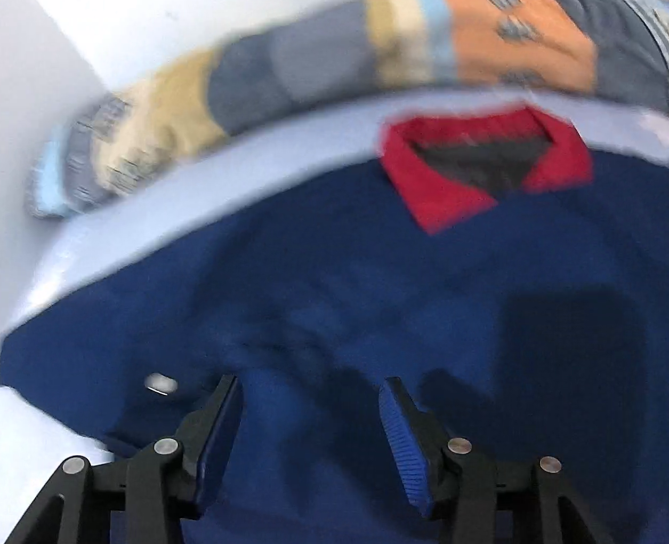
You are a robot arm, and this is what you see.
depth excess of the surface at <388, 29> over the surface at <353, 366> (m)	0.124
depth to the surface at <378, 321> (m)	0.177
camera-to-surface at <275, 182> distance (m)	0.319
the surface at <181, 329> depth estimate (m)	0.208
